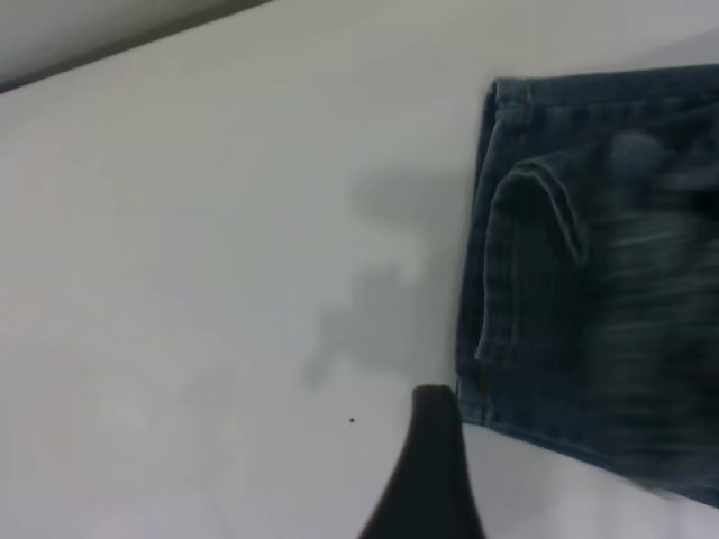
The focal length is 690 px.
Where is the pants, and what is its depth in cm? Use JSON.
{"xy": [594, 281], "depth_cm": 35.4}
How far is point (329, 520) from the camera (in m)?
0.364
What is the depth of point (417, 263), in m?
0.376
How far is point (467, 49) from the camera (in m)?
0.372
